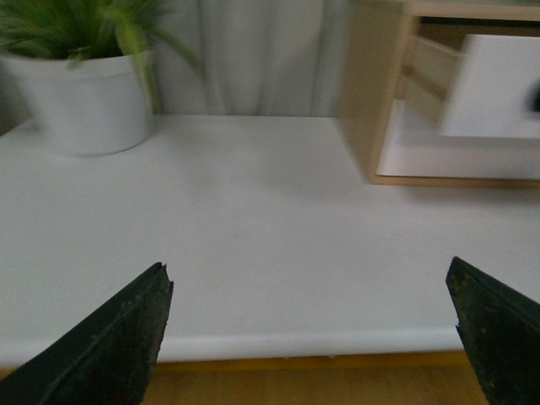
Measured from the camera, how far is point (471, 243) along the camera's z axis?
0.349 m

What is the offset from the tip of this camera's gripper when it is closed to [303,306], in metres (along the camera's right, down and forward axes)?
(0.017, 0.062, 0.171)

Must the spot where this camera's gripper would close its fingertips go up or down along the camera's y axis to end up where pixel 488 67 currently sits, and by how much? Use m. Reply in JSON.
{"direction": "up", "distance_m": 0.128}

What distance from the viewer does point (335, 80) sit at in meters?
0.615

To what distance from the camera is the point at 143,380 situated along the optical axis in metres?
0.087

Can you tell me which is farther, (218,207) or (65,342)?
(218,207)

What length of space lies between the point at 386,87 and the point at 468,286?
34.1 centimetres

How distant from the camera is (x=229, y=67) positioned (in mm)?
596

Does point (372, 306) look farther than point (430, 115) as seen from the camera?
No

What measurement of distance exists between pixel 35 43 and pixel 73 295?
1.052ft

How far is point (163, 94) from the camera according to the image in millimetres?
620

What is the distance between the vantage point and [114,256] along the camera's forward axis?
318 millimetres

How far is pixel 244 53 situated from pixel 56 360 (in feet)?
1.968

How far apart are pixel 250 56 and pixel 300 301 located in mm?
464

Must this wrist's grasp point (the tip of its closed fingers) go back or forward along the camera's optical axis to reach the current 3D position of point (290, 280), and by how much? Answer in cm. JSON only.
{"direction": "forward", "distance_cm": 19.6}

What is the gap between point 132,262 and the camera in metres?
0.311

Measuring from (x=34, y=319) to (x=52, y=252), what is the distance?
0.082 metres

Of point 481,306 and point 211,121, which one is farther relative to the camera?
point 211,121

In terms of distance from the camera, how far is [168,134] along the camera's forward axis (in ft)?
1.905

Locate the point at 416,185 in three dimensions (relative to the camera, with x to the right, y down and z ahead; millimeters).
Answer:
(196, -30, 448)

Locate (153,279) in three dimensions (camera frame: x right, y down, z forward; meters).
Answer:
(-0.030, 0.019, 0.087)

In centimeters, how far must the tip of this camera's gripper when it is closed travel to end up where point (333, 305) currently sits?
18.8

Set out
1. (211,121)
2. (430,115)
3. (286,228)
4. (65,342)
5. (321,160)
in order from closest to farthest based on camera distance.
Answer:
(65,342)
(430,115)
(286,228)
(321,160)
(211,121)

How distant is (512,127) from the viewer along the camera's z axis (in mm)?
289

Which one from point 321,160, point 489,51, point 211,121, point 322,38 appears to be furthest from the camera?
point 211,121

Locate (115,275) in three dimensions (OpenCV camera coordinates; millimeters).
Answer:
(-137, 60, 296)

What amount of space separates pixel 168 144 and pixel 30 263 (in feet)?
0.941
